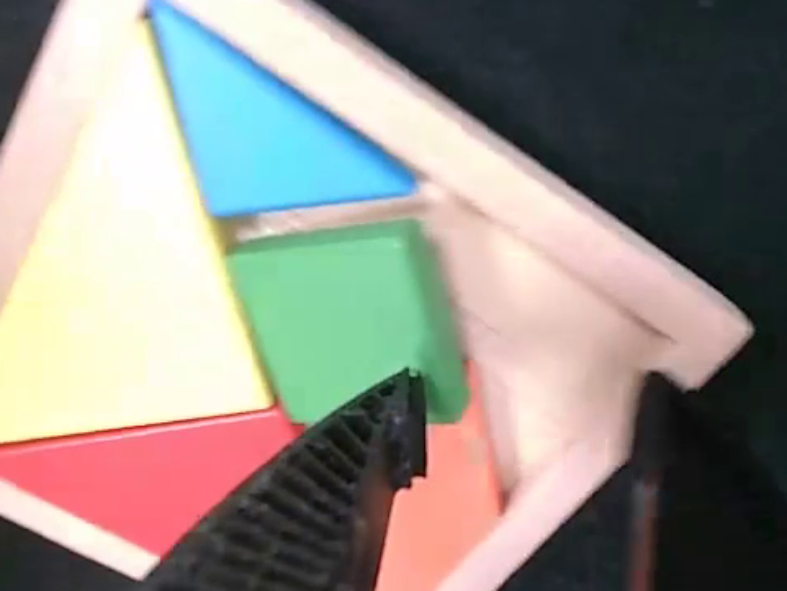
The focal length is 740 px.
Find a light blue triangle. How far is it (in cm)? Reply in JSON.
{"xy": [265, 130], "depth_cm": 12.2}
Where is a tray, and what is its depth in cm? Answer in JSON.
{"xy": [619, 269], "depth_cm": 13.4}
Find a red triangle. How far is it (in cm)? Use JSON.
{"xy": [143, 472], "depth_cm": 15.6}
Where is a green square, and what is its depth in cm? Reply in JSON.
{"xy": [349, 318], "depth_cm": 13.4}
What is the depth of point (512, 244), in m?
0.135
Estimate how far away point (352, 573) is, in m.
0.089
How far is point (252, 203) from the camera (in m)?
0.128
